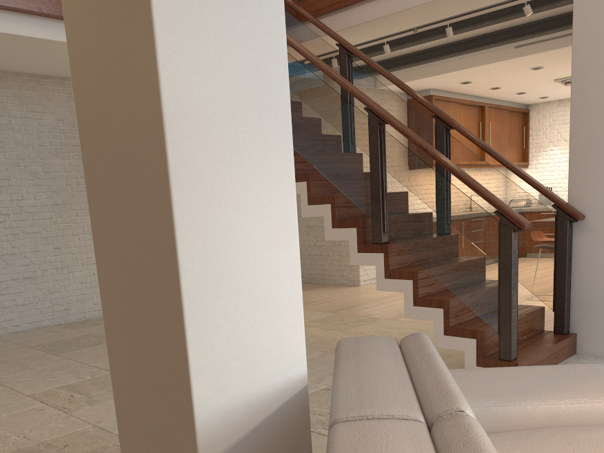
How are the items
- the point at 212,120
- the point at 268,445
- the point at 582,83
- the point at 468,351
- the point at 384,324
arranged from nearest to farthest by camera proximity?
the point at 212,120 < the point at 268,445 < the point at 468,351 < the point at 582,83 < the point at 384,324

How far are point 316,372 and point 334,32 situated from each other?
128 inches

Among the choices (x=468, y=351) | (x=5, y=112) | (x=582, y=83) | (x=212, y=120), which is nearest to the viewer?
(x=212, y=120)

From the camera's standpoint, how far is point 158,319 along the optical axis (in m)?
1.64

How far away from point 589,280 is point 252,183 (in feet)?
11.6

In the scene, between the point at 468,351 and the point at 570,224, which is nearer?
the point at 468,351

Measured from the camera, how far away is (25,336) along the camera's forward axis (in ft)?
21.6

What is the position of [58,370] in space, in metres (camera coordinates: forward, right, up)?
(4.95, -2.05, -1.20)

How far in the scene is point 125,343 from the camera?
1.78 meters

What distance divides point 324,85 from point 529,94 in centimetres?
683

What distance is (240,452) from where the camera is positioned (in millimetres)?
1678

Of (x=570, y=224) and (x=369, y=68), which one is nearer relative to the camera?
(x=570, y=224)

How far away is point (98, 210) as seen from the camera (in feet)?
5.96

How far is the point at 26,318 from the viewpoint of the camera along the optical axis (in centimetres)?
694

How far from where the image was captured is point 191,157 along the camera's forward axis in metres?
1.59

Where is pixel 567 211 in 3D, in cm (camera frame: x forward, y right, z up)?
(442, 193, 10)

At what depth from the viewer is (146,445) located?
1761 mm

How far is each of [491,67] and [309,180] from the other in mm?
4283

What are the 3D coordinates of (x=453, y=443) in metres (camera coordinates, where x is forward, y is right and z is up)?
(1.19, 0.32, -0.45)

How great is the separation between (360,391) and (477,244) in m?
2.64

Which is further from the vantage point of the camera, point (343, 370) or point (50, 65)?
point (50, 65)

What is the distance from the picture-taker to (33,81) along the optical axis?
719cm

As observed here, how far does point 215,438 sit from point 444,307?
281 centimetres
